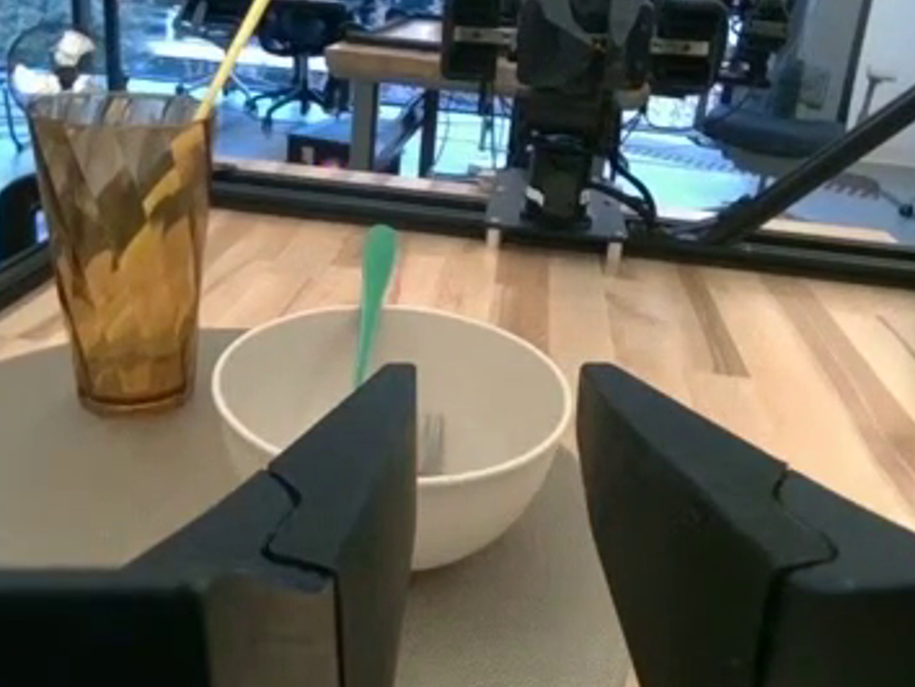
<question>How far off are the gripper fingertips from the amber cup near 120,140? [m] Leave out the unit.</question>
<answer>0.326</answer>
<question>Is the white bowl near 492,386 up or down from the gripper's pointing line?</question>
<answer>down</answer>
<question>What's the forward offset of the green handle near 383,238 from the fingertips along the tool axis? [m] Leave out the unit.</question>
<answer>0.325</answer>
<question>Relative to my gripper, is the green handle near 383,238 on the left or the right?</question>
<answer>left</answer>
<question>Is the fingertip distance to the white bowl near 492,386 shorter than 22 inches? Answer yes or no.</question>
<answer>yes</answer>
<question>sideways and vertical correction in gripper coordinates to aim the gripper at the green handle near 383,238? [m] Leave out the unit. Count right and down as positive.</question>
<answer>[-0.034, 0.085]</answer>
